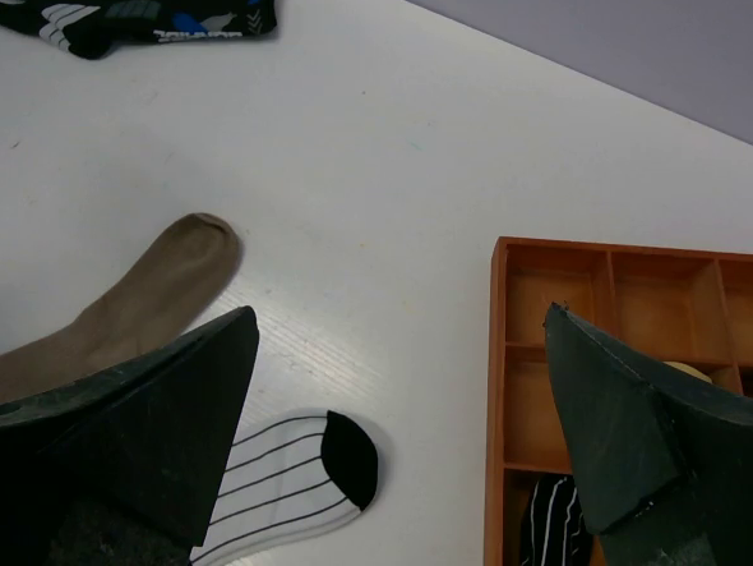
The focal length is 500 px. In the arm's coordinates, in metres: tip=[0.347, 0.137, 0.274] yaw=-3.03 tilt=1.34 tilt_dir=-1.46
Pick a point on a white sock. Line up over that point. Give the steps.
White sock: pixel (299, 477)
Spot straight below the gripper: (419, 436)
Error right in the image ≈ -0.090 m
Error up in the image ≈ -0.029 m
Image right, in the arm's axes = (cos(yaw), sin(yaw)) = (cos(-3.03), sin(-3.03)) = (-0.994, -0.111)
Image up, in the arm's axes = (-sin(yaw), cos(yaw)) = (0.111, -0.994)
Move = error right · image right + error up · image up = -0.090 · (-0.994, -0.111) + (-0.029) · (0.111, -0.994) = (0.086, 0.039) m
New position = tip + move = (0.347, 0.137) + (0.086, 0.039) = (0.433, 0.176) m
Distance to move = √(0.086² + 0.039²) = 0.094 m
Already lined up (within 0.02 m)? 0.094 ≥ 0.02, so no
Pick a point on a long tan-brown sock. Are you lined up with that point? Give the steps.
Long tan-brown sock: pixel (189, 265)
Spot straight below the gripper: (419, 436)
Error right in the image ≈ -0.204 m
Error up in the image ≈ 0.143 m
Image right, in the arm's axes = (cos(yaw), sin(yaw)) = (cos(-3.03), sin(-3.03)) = (-0.994, -0.111)
Image up, in the arm's axes = (-sin(yaw), cos(yaw)) = (0.111, -0.994)
Move = error right · image right + error up · image up = -0.204 · (-0.994, -0.111) + 0.143 · (0.111, -0.994) = (0.219, -0.119) m
New position = tip + move = (0.347, 0.137) + (0.219, -0.119) = (0.566, 0.018) m
Distance to move = √(0.219² + (-0.119)²) = 0.249 m
Lined up (within 0.02 m)? 0.249 ≥ 0.02, so no
